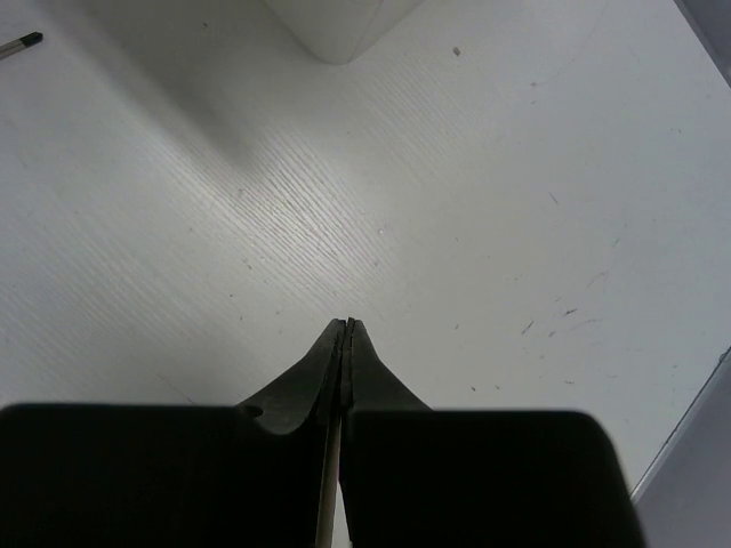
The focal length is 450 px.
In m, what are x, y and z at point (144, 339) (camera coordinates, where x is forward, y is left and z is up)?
(0.287, 0.143, -0.038)

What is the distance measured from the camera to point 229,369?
30.2cm

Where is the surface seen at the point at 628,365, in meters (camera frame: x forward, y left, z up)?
(0.399, -0.236, -0.077)

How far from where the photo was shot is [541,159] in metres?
0.373

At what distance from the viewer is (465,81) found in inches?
13.88

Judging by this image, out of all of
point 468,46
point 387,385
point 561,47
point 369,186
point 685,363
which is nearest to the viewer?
point 387,385

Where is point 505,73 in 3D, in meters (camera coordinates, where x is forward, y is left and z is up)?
(0.363, -0.114, 0.169)

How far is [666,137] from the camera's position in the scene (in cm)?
41.2

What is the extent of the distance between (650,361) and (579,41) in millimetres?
292

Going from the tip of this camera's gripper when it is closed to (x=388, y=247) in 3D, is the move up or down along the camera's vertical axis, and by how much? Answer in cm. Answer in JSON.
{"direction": "up", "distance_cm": 4.2}

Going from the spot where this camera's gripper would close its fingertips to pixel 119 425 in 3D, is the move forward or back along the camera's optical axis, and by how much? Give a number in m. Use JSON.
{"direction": "back", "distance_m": 0.117}

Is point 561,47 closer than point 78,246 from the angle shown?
No

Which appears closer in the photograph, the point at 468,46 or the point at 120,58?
the point at 120,58

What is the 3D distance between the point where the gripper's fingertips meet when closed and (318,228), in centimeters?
18.0

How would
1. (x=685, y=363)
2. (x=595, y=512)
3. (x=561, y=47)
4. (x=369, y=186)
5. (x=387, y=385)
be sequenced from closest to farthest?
1. (x=595, y=512)
2. (x=387, y=385)
3. (x=369, y=186)
4. (x=561, y=47)
5. (x=685, y=363)

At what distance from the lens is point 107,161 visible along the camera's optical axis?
28.1 cm

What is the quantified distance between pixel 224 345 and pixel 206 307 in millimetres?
28

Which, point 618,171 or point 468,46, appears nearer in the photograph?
point 468,46

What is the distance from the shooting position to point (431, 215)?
34.4 cm

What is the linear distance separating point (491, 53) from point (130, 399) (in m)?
0.371

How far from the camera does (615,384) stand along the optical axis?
1.294ft

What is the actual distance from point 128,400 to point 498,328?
27.3cm

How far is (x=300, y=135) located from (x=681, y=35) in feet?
1.248

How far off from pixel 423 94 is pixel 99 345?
0.943 ft

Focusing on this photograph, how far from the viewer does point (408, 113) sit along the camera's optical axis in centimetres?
33.9

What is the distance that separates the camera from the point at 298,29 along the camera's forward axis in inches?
12.39

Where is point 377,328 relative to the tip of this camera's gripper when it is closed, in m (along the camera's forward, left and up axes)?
(0.182, -0.015, -0.018)
